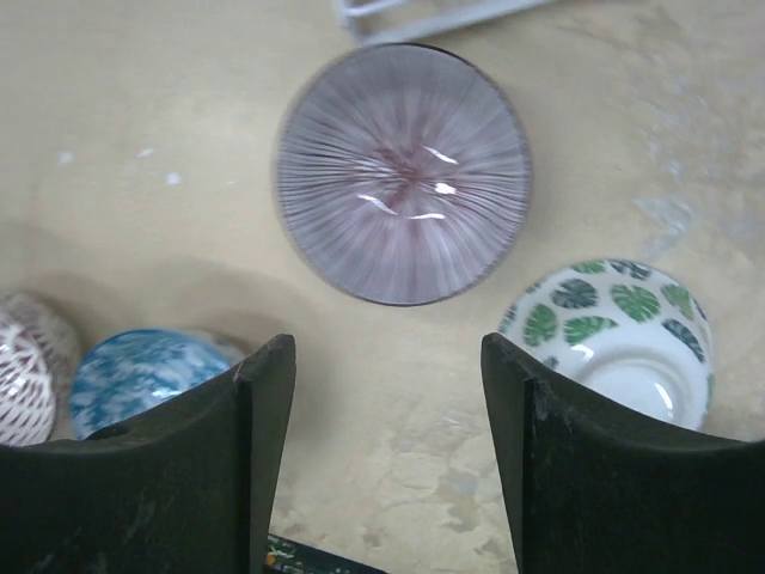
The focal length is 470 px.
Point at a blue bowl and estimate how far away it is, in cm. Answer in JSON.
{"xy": [141, 367], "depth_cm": 23.5}
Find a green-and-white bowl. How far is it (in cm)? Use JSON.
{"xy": [612, 323], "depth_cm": 22.4}
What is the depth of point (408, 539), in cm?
32.2
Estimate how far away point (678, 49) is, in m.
0.227
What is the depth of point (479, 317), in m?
0.275
